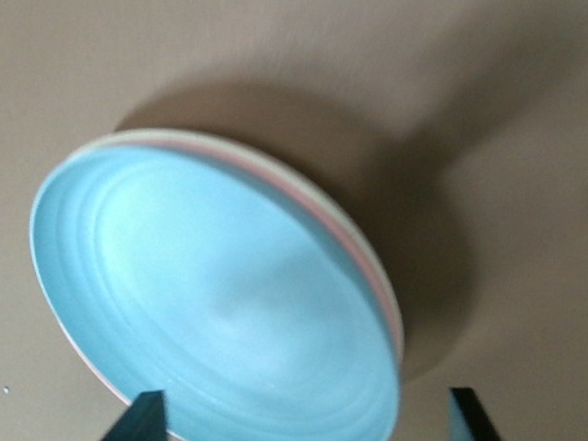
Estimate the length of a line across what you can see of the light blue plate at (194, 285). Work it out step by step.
True size ~ 19.8 cm
Edge pixels: (44, 182), (392, 428)
Size in the image = sqrt((392 - 44)**2 + (428 - 182)**2) = 426 px
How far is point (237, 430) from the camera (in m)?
0.294
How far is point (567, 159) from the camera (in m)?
0.195
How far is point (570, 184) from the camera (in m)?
0.200
